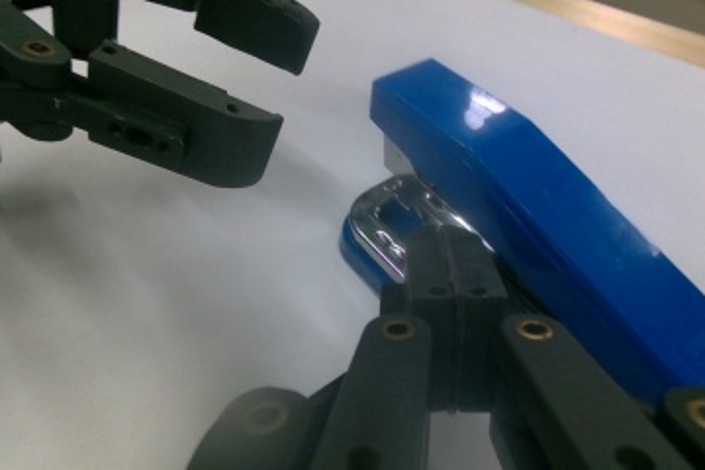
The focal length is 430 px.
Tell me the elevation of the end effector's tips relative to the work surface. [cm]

2.9 centimeters

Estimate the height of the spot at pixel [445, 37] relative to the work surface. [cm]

0.0 centimeters

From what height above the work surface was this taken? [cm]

11.8 centimeters

